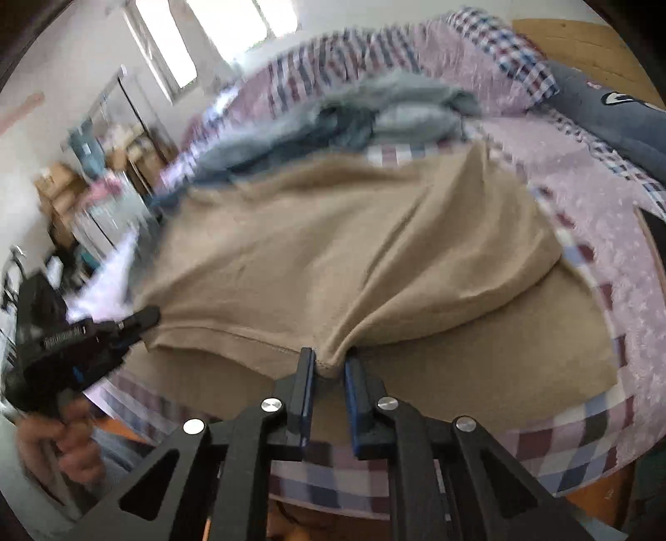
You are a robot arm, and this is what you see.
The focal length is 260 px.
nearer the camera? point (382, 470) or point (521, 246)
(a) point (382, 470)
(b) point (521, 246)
(a)
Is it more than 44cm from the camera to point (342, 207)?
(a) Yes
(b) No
(b)
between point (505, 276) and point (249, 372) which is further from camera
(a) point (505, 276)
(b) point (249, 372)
(b)
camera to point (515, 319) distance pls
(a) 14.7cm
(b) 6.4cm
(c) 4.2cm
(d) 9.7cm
(a)
